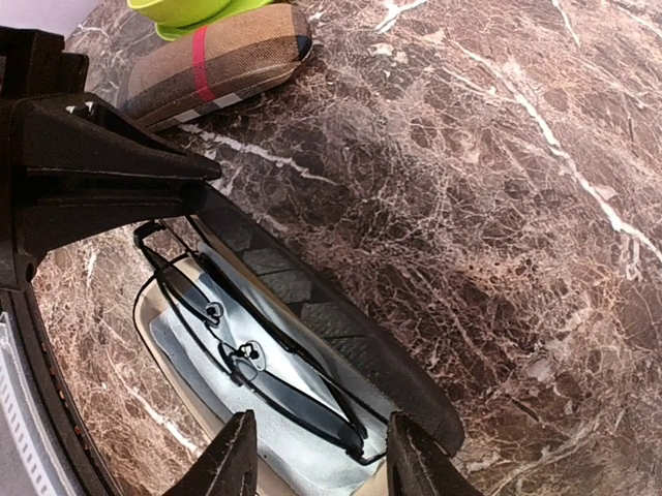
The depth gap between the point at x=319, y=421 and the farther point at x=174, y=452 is 3.8 cm.
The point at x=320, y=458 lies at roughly 13.2 cm from the camera.
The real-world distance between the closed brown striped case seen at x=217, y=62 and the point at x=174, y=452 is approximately 23.6 cm.
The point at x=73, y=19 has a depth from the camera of 39.1 cm.
